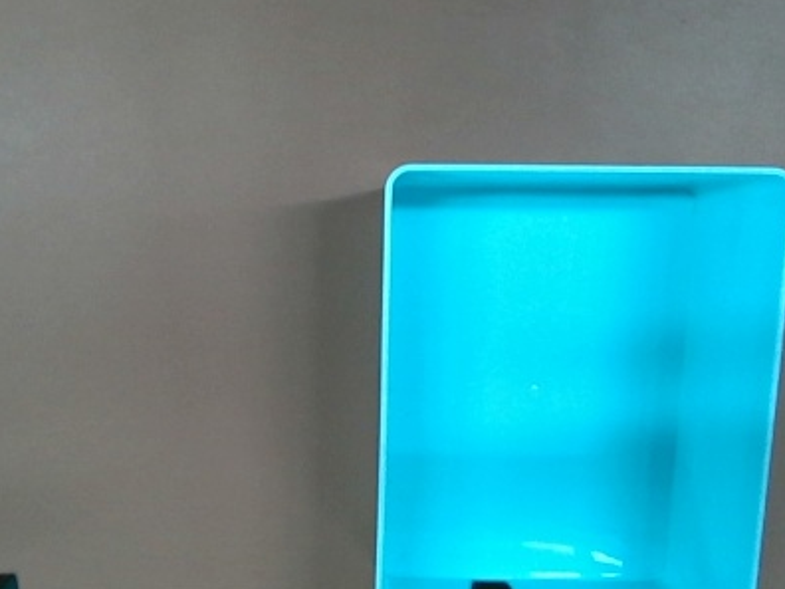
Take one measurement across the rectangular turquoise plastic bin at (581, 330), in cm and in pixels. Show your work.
Actual span: about 25.1 cm
Edge pixels: (382, 412), (772, 421)
Apparent span = sqrt((772 - 382)^2 + (421 - 412)^2) = 390 px
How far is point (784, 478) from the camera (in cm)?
57.1
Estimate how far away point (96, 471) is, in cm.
58.5
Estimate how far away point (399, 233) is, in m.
0.55
